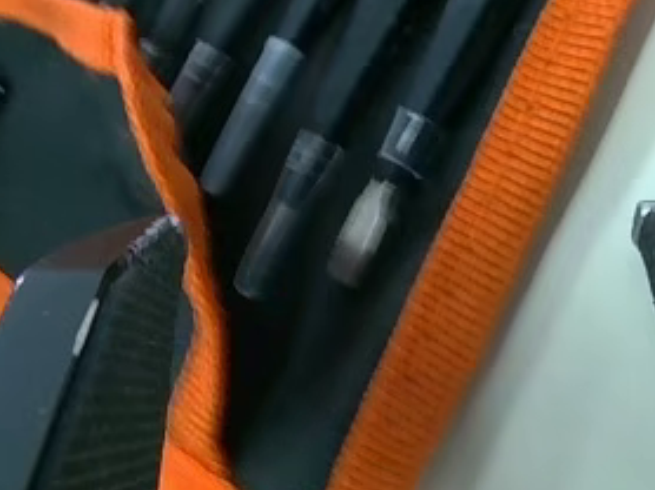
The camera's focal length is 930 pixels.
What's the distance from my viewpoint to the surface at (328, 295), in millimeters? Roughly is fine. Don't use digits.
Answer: One hundred twenty-five millimetres
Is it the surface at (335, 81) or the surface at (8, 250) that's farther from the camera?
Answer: The surface at (8, 250)
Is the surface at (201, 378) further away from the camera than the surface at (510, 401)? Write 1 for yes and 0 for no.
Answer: 1
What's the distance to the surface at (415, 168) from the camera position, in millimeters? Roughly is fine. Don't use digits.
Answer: One hundred nineteen millimetres
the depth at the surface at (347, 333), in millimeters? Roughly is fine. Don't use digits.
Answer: One hundred twenty-two millimetres
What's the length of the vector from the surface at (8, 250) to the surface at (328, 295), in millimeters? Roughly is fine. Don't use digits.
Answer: Eighty-four millimetres
